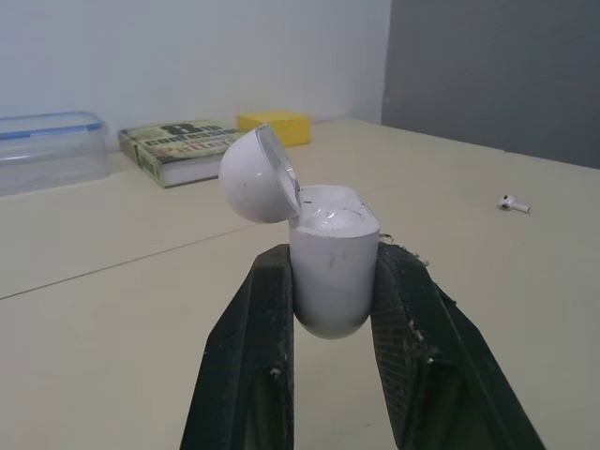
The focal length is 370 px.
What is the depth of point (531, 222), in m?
0.367
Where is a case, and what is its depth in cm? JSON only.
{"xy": [328, 273], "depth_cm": 7.7}
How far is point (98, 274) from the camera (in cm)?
28.5
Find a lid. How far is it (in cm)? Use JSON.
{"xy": [255, 174], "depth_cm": 7.4}
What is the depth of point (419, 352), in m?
0.061
